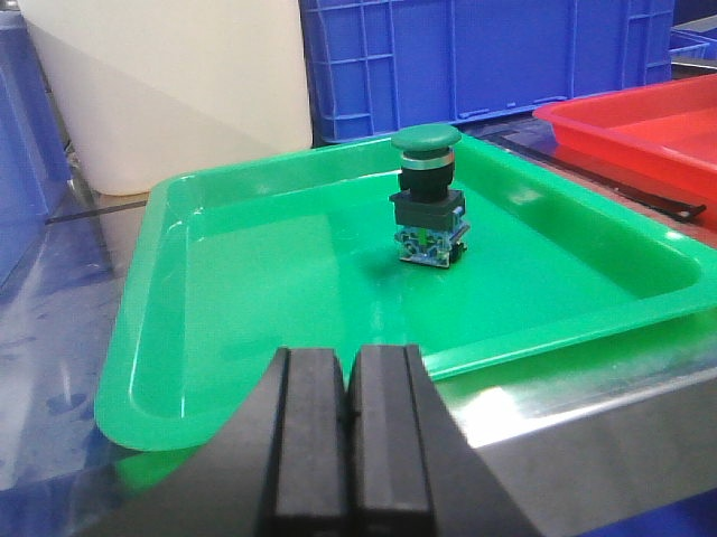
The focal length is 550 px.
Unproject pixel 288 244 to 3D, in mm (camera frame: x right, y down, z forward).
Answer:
(-39, 1, 377)

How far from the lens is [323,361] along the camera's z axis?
10.0 centimetres

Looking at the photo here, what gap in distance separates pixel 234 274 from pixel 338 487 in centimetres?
28.0

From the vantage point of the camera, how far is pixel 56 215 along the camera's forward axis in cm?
49.4

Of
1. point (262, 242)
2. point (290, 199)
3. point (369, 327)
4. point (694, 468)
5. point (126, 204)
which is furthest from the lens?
point (126, 204)

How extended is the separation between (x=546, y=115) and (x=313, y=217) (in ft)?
0.761

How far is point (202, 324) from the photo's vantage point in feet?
0.960

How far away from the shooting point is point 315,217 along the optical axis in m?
0.414

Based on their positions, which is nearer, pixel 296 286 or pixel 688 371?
pixel 688 371

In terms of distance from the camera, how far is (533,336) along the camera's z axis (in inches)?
7.93

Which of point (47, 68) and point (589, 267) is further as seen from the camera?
point (47, 68)

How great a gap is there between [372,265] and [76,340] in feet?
0.553

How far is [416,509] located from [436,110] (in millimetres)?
559

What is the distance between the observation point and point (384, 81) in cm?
56.5

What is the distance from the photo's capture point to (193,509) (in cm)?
6.4

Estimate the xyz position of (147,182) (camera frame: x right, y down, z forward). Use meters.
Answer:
(-0.184, -0.057, 0.517)

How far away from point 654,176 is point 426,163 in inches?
7.57

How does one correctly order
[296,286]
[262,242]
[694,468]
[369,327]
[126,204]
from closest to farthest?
[694,468] → [369,327] → [296,286] → [262,242] → [126,204]

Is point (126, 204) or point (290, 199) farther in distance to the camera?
point (126, 204)

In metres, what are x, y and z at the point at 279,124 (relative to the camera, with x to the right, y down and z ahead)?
(-0.063, -0.114, 0.531)

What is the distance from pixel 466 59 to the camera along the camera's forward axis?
1.894 ft

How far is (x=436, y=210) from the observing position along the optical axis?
0.984ft

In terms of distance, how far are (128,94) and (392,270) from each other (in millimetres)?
303
